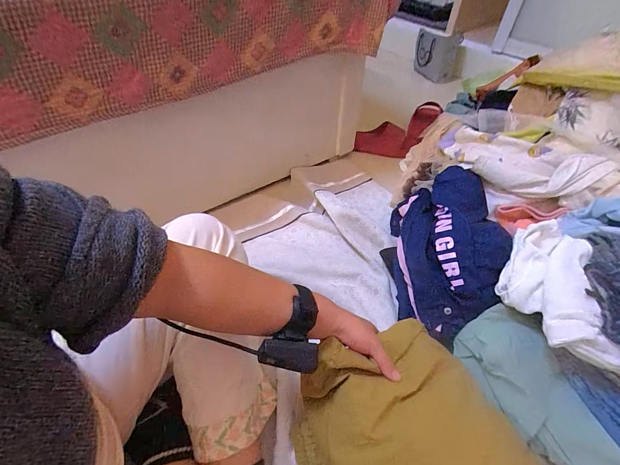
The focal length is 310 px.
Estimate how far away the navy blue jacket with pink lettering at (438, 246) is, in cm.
59.1
